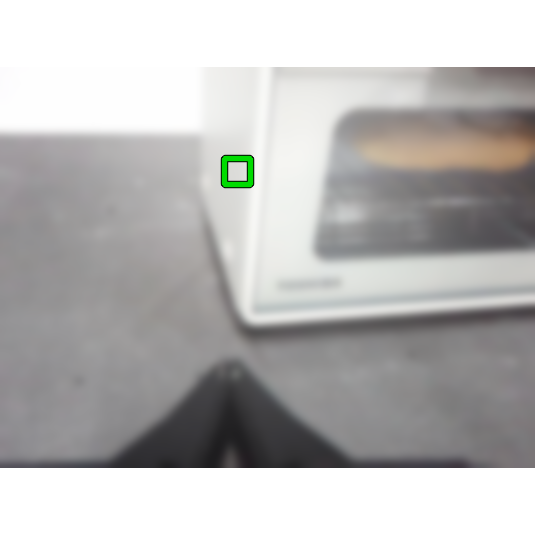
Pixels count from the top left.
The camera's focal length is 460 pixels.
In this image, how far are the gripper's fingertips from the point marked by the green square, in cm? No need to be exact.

17

